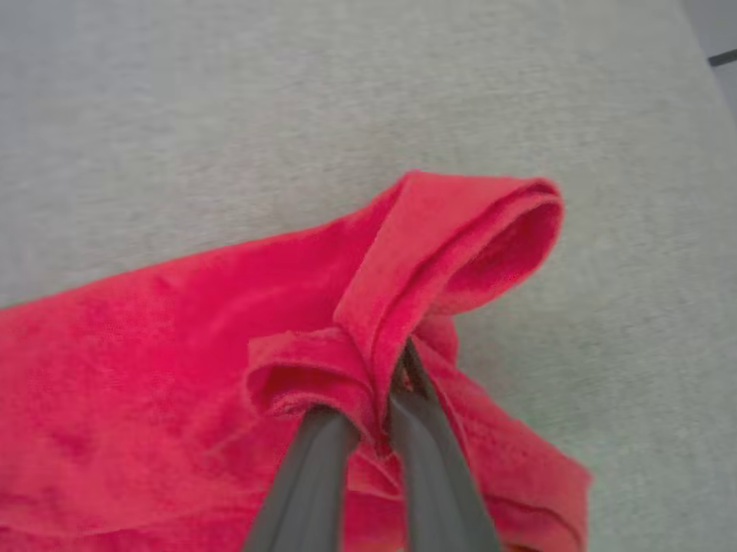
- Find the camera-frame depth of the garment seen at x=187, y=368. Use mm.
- Around 150 millimeters
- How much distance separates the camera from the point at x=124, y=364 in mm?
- Around 151 millimeters
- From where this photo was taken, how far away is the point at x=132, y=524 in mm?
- Around 144 millimeters
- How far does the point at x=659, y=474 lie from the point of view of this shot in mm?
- Around 158 millimeters
